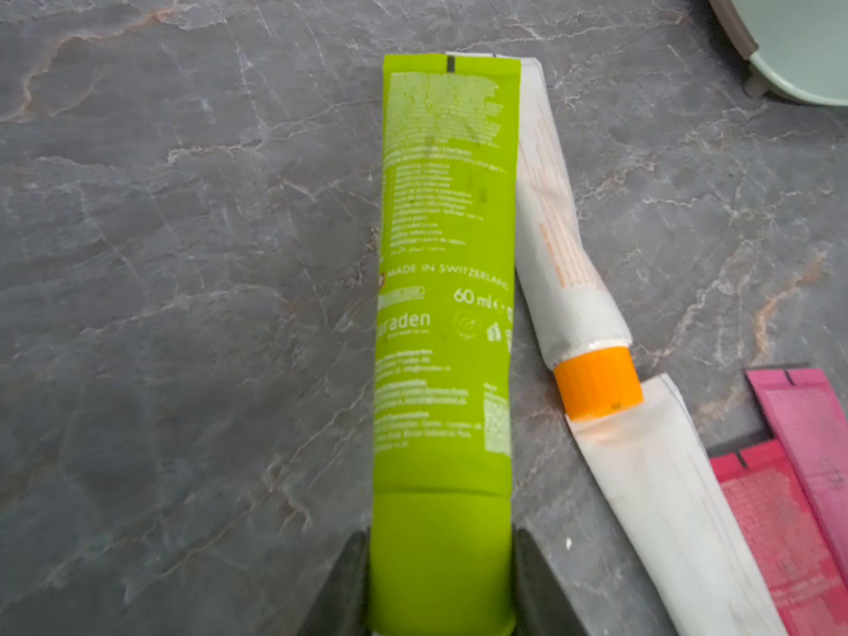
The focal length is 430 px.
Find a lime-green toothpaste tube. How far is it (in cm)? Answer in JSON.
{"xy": [442, 481], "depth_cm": 7.7}
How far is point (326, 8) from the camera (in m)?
0.209
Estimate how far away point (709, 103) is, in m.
0.267
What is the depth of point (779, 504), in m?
0.171
